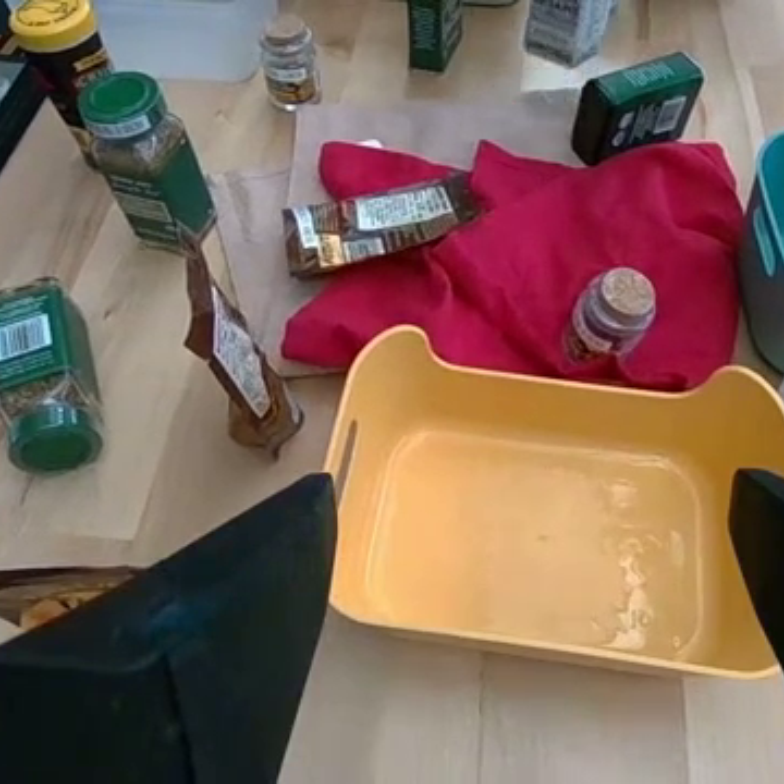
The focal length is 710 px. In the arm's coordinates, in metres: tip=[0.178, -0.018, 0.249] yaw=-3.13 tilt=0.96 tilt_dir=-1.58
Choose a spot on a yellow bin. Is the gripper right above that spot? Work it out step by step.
Yellow bin: at (534, 488)
Spot straight below the gripper: (462, 752)
Error right in the image: about 0.039 m
Error up in the image: about 0.130 m
Image right, in the arm's axes = (cos(yaw), sin(yaw)) = (cos(-3.13), sin(-3.13)) = (-1.000, -0.012)
Image up, in the arm's axes = (-sin(yaw), cos(yaw)) = (0.012, -1.000)
Move = error right * image right + error up * image up = 0.039 * (-1.000, -0.012) + 0.130 * (0.012, -1.000) = (-0.037, -0.130) m
Goal = tip + move = (0.178, -0.018) + (-0.037, -0.130) = (0.141, -0.148) m
Length of the move = sqrt((-0.037)^2 + (-0.130)^2) = 0.135 m
Lined up (within 0.02 m)? 0.135 >= 0.02, so no
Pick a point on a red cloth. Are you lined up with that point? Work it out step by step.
Red cloth: at (641, 214)
Spot straight below the gripper: (462, 752)
Error right in the image: about 0.115 m
Error up in the image: about 0.313 m
Image right, in the arm's axes = (cos(yaw), sin(yaw)) = (cos(-3.13), sin(-3.13)) = (-1.000, -0.012)
Image up, in the arm's axes = (-sin(yaw), cos(yaw)) = (0.012, -1.000)
Move = error right * image right + error up * image up = 0.115 * (-1.000, -0.012) + 0.313 * (0.012, -1.000) = (-0.111, -0.314) m
Goal = tip + move = (0.178, -0.018) + (-0.111, -0.314) = (0.067, -0.332) m
Length of the move = sqrt((-0.111)^2 + (-0.314)^2) = 0.333 m
Lined up (within 0.02 m)? 0.333 >= 0.02, so no
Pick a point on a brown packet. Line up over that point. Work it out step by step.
Brown packet: at (356, 229)
Spot straight below the gripper: (462, 752)
Error right in the image: about -0.070 m
Error up in the image: about 0.289 m
Image right, in the arm's axes = (cos(yaw), sin(yaw)) = (cos(-3.13), sin(-3.13)) = (-1.000, -0.012)
Image up, in the arm's axes = (-sin(yaw), cos(yaw)) = (0.012, -1.000)
Move = error right * image right + error up * image up = -0.070 * (-1.000, -0.012) + 0.289 * (0.012, -1.000) = (0.073, -0.288) m
Goal = tip + move = (0.178, -0.018) + (0.073, -0.288) = (0.251, -0.306) m
Length of the move = sqrt(0.073^2 + (-0.288)^2) = 0.297 m
Lined up to begin with (within 0.02 m)? 0.297 >= 0.02, so no
